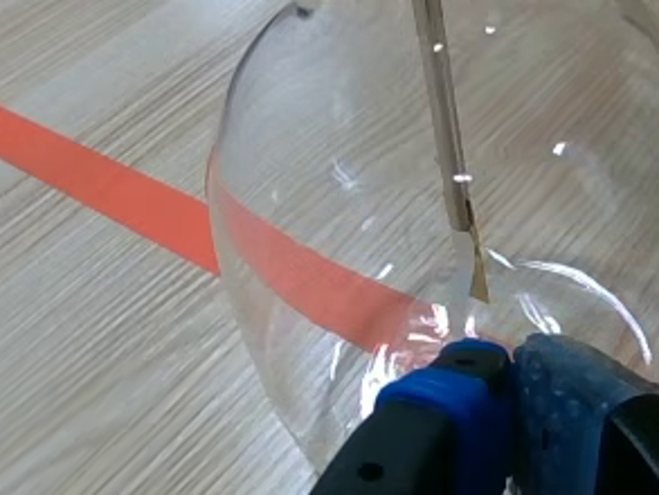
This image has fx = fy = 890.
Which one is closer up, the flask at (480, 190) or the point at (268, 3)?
The flask at (480, 190).

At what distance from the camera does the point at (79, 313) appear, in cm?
Approximately 25.7 cm.

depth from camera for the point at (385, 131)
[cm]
Approximately 12.9 cm.

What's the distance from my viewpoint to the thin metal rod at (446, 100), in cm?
Approximately 12.5 cm.

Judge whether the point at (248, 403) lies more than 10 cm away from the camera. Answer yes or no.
Yes.

